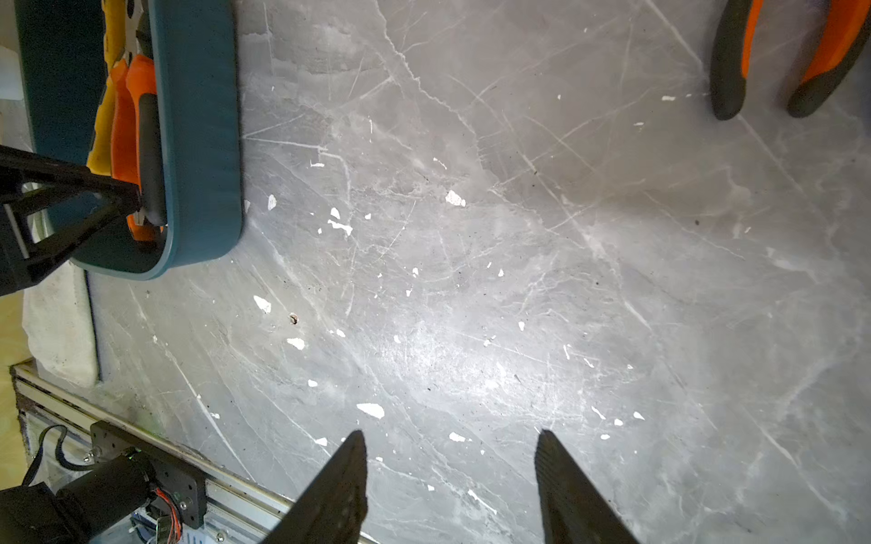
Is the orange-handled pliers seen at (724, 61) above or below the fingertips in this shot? The orange-handled pliers seen at (724, 61) appears above the fingertips in the shot.
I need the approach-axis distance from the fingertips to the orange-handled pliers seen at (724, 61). Around 0.118 metres to go.
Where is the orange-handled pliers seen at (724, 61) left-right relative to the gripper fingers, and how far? From here, 0.136 metres to the right.
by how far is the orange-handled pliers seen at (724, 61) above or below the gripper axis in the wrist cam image Approximately 0.108 metres up.
